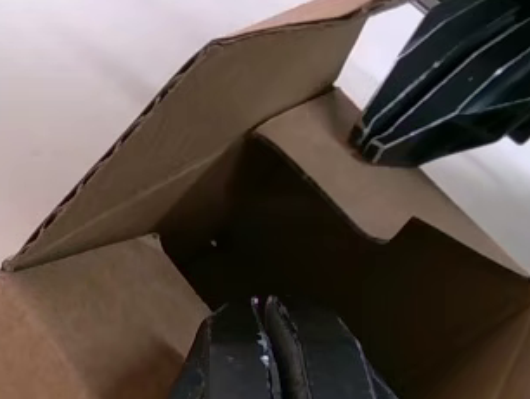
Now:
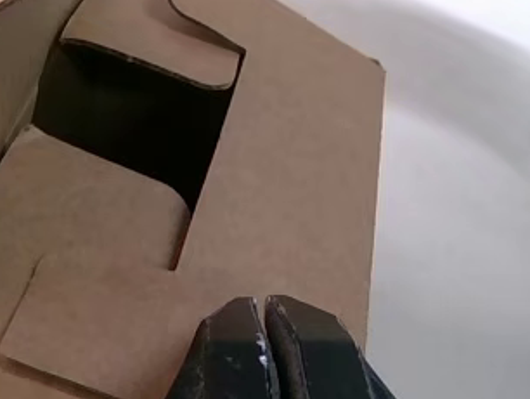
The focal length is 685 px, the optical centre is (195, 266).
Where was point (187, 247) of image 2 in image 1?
hidden
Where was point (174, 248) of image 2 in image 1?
hidden
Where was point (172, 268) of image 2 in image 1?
hidden
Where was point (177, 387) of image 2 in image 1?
on the gripper
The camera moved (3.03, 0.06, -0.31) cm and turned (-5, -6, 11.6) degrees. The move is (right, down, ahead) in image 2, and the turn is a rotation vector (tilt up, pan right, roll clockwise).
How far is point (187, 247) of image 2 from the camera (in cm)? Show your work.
Same point in image 1: hidden, so can't triangulate
Depth by eye: about 10.8 cm
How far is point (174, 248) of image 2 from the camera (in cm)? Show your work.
Same point in image 1: hidden, so can't triangulate
Depth by eye: about 10.8 cm
